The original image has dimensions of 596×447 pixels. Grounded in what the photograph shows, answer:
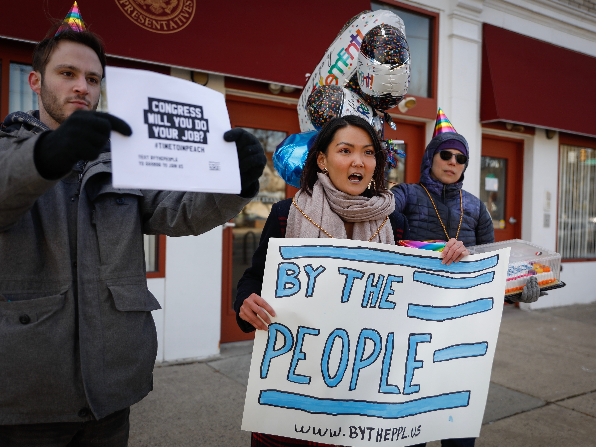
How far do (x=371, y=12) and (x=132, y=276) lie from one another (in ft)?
7.07

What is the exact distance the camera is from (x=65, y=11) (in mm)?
3553

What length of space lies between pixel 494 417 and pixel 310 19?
3.91 m

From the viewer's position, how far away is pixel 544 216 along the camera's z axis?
6951 mm

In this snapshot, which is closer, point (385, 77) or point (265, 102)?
point (385, 77)

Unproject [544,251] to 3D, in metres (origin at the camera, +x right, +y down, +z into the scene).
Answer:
(1.21, 0.14, 2.26)

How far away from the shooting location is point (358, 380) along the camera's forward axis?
1719 mm

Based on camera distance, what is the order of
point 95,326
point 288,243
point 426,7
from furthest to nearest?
point 426,7 → point 288,243 → point 95,326

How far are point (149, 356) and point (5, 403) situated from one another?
40 centimetres

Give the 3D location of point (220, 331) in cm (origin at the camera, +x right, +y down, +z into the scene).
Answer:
(-77, 107, 461)

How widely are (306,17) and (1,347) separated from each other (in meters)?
4.15

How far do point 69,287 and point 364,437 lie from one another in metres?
1.15

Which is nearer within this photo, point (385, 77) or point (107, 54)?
point (385, 77)

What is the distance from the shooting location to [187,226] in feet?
5.07

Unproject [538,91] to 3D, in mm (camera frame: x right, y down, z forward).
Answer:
(3277, -1801, 6288)

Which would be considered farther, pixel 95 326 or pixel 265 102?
pixel 265 102

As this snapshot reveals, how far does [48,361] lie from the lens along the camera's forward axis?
1.36 m

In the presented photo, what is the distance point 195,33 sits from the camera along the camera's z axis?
4.01m

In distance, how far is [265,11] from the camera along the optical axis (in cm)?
435

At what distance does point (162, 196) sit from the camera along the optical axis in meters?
1.58

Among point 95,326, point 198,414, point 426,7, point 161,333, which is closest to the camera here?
point 95,326

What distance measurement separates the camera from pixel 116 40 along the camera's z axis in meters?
3.69

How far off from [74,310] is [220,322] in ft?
10.9
